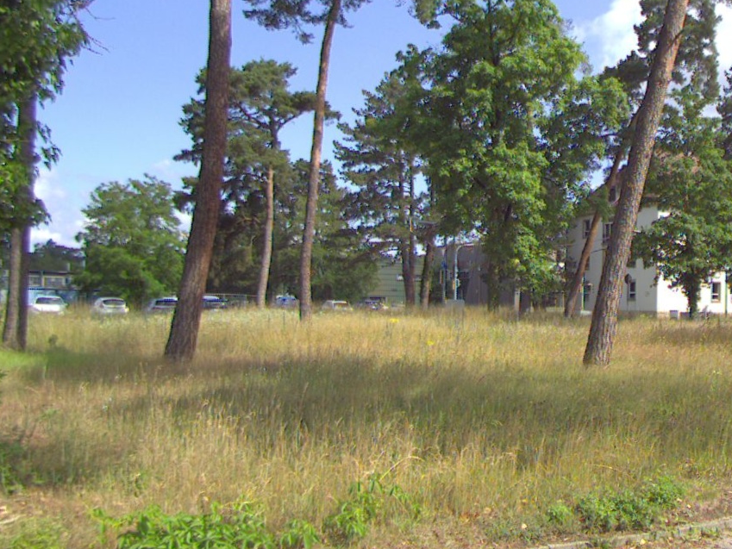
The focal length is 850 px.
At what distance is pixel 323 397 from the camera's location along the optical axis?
8595mm

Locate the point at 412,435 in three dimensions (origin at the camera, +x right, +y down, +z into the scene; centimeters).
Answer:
(42, 131, 720)

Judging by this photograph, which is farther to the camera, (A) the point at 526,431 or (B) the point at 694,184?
(B) the point at 694,184

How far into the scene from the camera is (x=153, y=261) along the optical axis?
66.7m

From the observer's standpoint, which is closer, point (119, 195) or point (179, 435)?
point (179, 435)

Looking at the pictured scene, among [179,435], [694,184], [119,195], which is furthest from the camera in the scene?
[119,195]

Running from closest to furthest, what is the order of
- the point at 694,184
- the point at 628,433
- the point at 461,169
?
the point at 628,433, the point at 461,169, the point at 694,184

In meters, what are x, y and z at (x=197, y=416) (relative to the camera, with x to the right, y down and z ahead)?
(-1.38, 1.15, 7.38)

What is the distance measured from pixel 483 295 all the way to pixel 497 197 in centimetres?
523

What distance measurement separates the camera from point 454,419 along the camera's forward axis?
777 centimetres

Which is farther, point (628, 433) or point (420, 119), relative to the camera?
point (420, 119)

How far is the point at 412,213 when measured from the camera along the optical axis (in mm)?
66842

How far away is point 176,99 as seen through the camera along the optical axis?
1742 inches

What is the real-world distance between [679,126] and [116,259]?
39.3m

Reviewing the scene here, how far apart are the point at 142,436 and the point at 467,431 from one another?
2.57 meters

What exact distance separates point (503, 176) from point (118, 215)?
114ft

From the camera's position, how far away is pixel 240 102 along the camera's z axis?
45323mm

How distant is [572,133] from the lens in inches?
1754

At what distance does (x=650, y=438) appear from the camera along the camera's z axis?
6.62 meters

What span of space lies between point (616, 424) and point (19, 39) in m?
5.25

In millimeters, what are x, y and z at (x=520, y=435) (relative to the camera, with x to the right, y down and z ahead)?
(1309, 1305, 7019)

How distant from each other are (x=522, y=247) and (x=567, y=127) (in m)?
7.03

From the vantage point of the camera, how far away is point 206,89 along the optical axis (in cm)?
1650
